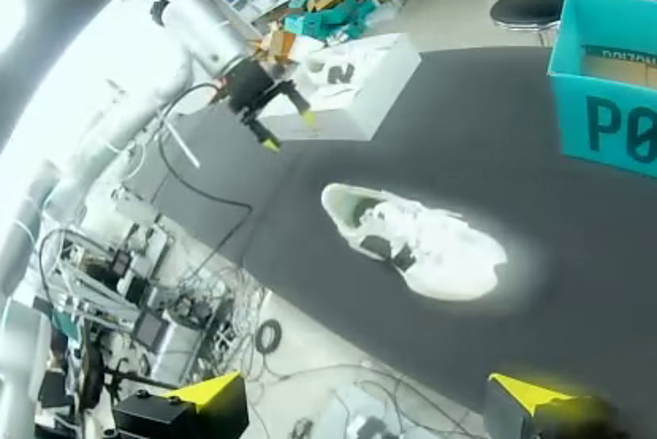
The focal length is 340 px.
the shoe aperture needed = 93 millimetres
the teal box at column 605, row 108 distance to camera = 312 millimetres
